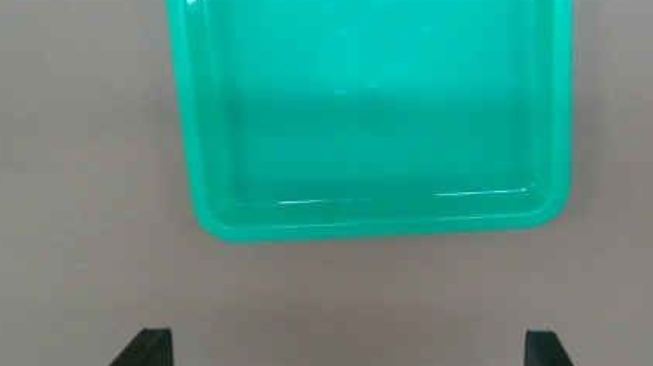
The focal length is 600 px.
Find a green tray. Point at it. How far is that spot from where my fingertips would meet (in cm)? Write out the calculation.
Where the fingertips would meet: at (350, 344), depth ≈ 16.4 cm
Green tray: at (375, 74), depth ≈ 52.8 cm
Forward = object depth - fingertip depth = 52.8 - 16.4 = 36.4 cm
Right of the fingertips ≈ -0.1 cm
Down from the fingertips ≈ -10.1 cm
Straight-line distance = √(forward² + right² + down²) = √(36.4² + (-0.1)² + (-10.1)²) = 37.8 cm
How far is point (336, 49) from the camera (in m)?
0.523
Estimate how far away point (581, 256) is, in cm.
56.7
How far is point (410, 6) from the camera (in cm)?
51.5
